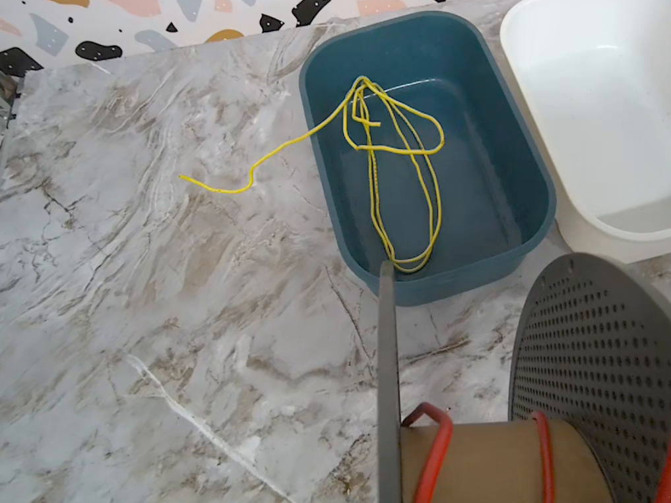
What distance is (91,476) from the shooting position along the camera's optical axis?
359mm

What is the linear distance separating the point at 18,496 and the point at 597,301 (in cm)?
43.3

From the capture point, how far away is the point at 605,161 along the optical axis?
0.38 metres

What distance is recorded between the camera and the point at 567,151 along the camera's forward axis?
394mm

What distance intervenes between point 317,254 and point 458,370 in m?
0.16

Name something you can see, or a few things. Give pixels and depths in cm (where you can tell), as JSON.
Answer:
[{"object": "yellow-green wire", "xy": [395, 162]}, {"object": "blue bin", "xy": [463, 285], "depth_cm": 32.8}, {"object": "perforated flange", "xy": [621, 381], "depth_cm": 10.7}, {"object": "white bin", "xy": [636, 91], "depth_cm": 40.6}]

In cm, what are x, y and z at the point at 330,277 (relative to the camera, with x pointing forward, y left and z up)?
(39.0, 0.1, -2.4)

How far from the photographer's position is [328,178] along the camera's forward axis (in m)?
0.35

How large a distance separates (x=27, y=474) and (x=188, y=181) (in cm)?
26.5

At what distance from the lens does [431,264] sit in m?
0.37

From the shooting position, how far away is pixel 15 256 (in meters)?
0.47

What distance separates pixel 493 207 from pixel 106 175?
0.38 meters

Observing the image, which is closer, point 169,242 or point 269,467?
point 269,467

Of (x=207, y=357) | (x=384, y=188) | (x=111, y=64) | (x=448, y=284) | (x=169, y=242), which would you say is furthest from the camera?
(x=111, y=64)

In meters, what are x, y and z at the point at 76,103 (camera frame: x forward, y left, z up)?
(0.552, 0.272, 0.145)

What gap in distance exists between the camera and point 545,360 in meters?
0.15

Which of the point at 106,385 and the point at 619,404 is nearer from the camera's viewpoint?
the point at 619,404

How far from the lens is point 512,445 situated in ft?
0.40
